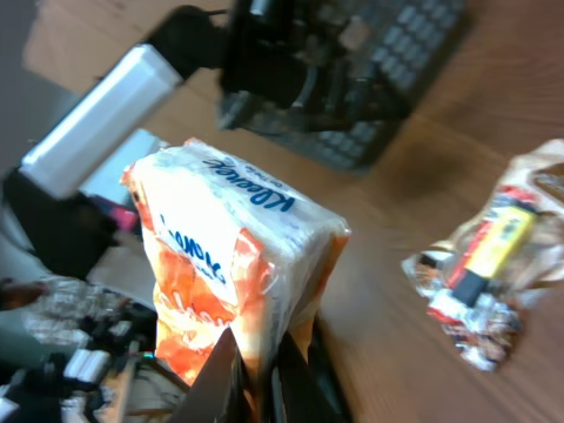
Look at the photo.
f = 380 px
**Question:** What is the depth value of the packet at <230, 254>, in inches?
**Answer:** 3.3 in

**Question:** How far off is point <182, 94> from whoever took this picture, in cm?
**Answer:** 84.5 cm

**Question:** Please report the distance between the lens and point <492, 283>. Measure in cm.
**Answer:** 37.5 cm

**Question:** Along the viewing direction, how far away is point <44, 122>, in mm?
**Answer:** 2848 mm

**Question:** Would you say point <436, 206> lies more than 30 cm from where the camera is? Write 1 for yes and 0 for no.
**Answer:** 1

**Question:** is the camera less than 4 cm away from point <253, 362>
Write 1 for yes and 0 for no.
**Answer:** 0

